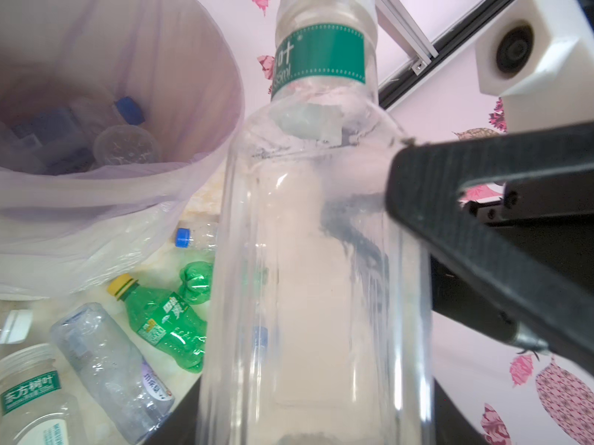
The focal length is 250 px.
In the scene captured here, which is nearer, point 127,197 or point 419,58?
point 127,197

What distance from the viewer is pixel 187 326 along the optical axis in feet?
1.166

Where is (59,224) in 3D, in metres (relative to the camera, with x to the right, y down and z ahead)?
(-0.126, 0.000, 0.140)

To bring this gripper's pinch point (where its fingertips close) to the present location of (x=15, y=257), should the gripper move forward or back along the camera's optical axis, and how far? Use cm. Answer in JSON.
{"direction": "forward", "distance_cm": 4.6}

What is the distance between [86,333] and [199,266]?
146mm

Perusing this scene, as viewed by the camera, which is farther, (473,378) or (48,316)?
(473,378)

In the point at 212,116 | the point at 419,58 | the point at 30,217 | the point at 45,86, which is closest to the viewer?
the point at 30,217

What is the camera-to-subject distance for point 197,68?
280mm

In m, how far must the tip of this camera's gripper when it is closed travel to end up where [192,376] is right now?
0.369

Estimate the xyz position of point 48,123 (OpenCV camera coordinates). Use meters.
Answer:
(-0.282, -0.106, 0.296)

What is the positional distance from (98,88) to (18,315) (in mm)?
259

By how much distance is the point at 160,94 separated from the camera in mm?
321

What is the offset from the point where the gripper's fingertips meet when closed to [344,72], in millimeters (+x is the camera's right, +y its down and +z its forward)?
(10, -92, -19)

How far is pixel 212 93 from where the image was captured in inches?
10.76

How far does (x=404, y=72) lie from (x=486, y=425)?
2.757ft

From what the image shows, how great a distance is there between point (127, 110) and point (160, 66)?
7.4 centimetres

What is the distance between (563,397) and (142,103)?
0.887 meters

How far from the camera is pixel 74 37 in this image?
0.918 feet

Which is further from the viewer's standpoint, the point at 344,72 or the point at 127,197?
the point at 127,197

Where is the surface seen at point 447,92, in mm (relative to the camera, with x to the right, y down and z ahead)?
(372, -300, 580)

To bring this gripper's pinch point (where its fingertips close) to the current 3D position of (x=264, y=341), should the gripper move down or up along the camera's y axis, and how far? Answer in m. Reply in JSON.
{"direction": "up", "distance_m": 0.021}

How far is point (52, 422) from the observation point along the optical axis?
10.08 inches

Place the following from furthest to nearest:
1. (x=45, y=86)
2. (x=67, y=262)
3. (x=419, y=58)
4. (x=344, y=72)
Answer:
(x=419, y=58) > (x=45, y=86) > (x=67, y=262) > (x=344, y=72)

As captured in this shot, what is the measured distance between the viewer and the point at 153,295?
0.353 meters

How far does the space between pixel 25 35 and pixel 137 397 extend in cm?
38.1

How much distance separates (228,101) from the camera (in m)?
0.249

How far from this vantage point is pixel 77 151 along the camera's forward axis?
307 millimetres
